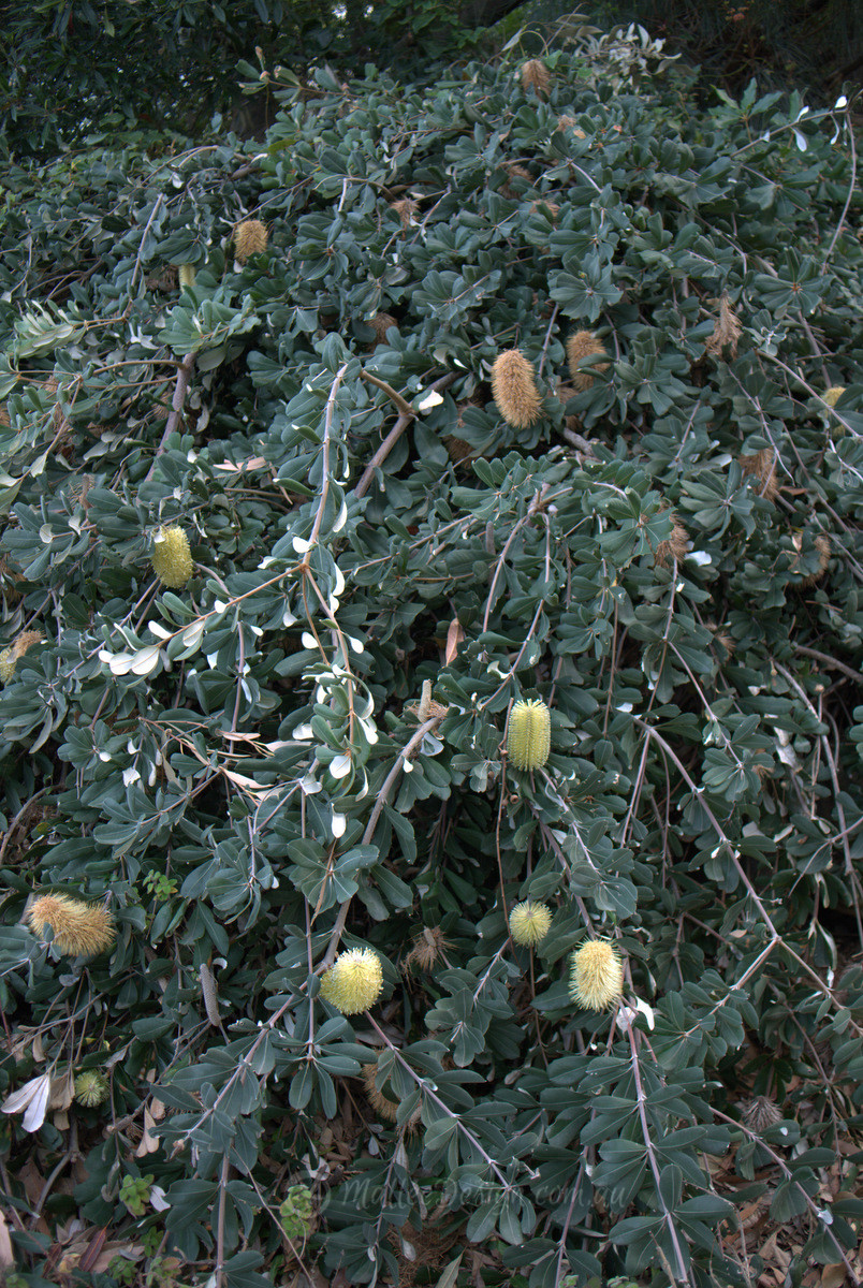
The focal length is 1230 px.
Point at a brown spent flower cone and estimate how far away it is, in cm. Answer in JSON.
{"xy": [72, 923], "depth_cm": 139.3}
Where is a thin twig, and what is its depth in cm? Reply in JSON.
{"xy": [174, 407], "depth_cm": 175.4}
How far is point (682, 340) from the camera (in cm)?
167.9
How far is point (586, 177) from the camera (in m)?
1.720
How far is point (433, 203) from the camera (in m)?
1.937
